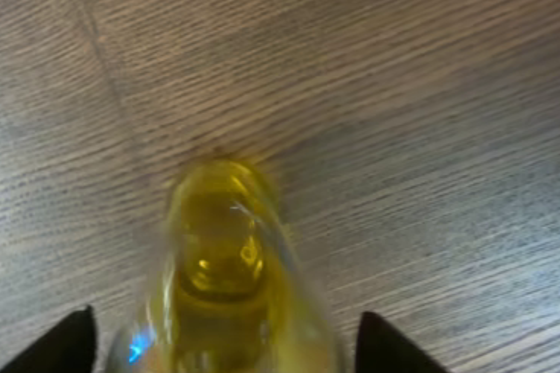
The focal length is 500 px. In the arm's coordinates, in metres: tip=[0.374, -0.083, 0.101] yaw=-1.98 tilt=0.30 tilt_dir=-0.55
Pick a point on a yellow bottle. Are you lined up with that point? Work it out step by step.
Yellow bottle: at (227, 358)
Spot straight below the gripper: (214, 205)
Gap right in the picture ≈ 0.004 m
Gap up in the picture ≈ -0.058 m
Picture right, in the arm's axes = (cos(yaw), sin(yaw)) = (cos(-1.98), sin(-1.98)) = (-0.398, -0.917)
Picture up, in the arm's axes = (-sin(yaw), cos(yaw)) = (0.917, -0.398)
Move = gap right * picture right + gap up * picture up = 0.004 * (-0.398, -0.917) + (-0.058) * (0.917, -0.398) = (-0.055, 0.019) m
Target = tip + move = (0.374, -0.083) + (-0.055, 0.019) = (0.319, -0.064) m
Distance to move = sqrt((-0.055)^2 + 0.019^2) = 0.058 m
Lined up (within 0.02 m)? 0.058 >= 0.02, so no
